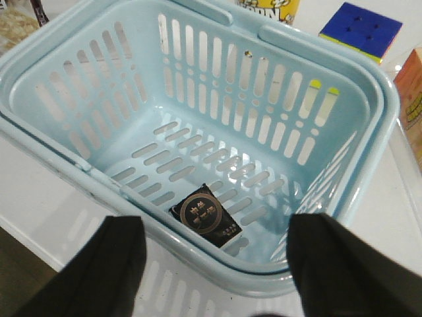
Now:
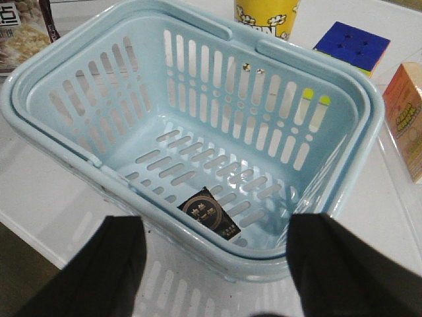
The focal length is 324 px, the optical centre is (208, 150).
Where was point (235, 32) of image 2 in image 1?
[235, 17]
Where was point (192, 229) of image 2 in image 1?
[188, 240]
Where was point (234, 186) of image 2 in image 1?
[235, 182]
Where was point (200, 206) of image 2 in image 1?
[199, 204]
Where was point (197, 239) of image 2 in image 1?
[193, 251]
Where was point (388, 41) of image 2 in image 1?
[400, 24]
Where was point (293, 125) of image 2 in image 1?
[297, 119]
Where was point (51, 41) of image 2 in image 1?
[40, 26]
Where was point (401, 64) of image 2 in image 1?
[414, 49]
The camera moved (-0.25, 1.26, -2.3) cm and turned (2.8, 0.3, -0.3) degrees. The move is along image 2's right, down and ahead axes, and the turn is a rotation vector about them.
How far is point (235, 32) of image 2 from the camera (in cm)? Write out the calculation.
Match in image 1: (235, 17)
Lens distortion: small
Without the rotation = (235, 17) rotated by (-2.8, -0.3, 0.3) degrees = (233, 35)
Parallax in y = 35 - 32 = 3 px, too small to triangulate
Estimated depth ~ 35.8 cm
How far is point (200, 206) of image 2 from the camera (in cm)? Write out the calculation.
Match in image 1: (199, 204)
Lens distortion: small
Without the rotation = (199, 204) rotated by (-2.8, -0.3, 0.3) degrees = (197, 220)
Parallax in y = 220 - 206 = 14 px
Pixels from centre = 220 - 150 = 70 px
Depth = (focal length * move down - pixels from centre * move ahead) / parallax = (324 * 1.26 - 70 * (-2.3)) / 14 = (408.24 - (-161)) / 14 = 569.24 / 14 = 40.7 cm
